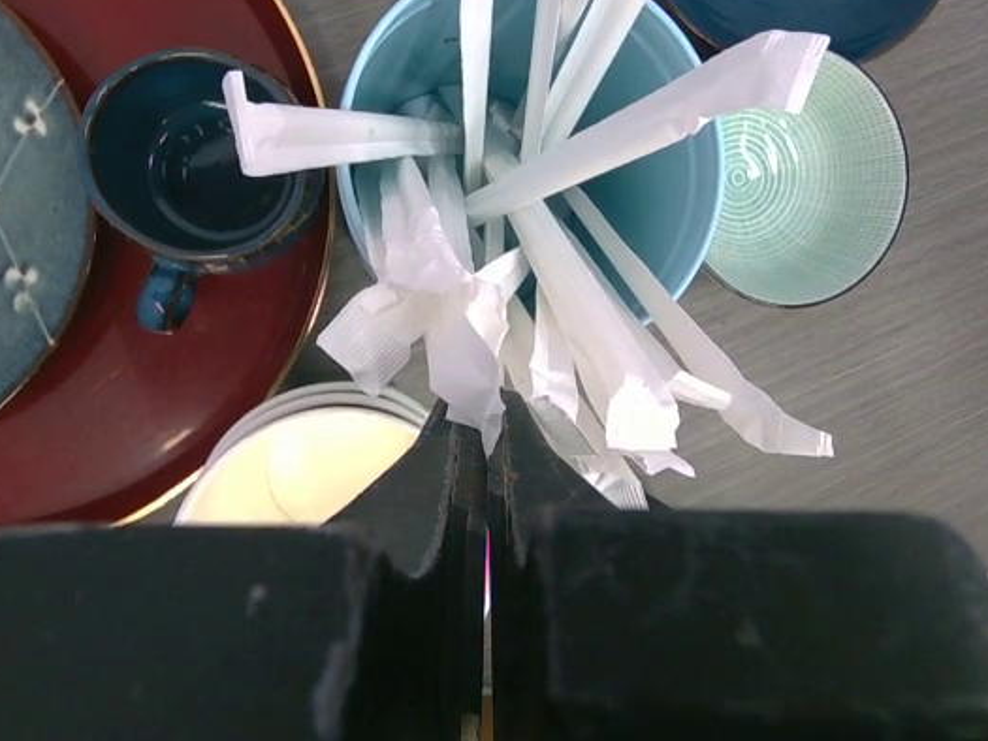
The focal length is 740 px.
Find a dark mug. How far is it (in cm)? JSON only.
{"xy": [166, 181], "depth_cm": 30.5}
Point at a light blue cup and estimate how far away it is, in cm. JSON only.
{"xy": [659, 200], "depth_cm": 22.6}
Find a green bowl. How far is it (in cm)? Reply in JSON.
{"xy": [813, 177], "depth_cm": 34.5}
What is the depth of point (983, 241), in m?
0.399
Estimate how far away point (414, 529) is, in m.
0.078
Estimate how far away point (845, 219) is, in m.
0.337
